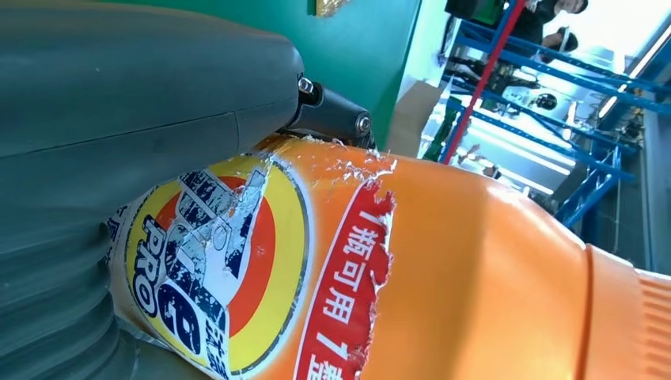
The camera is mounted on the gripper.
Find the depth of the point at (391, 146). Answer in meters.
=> 1.083 meters
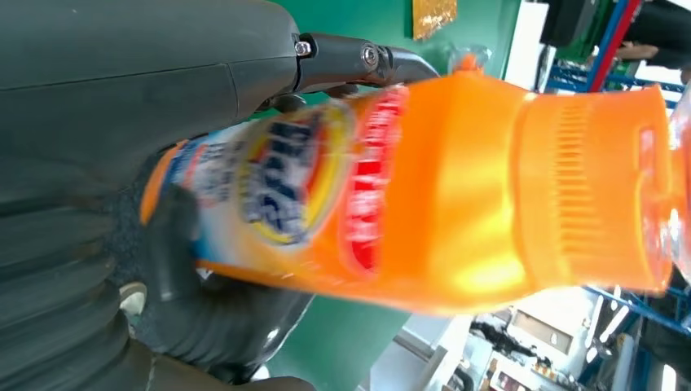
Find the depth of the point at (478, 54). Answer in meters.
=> 0.559 meters
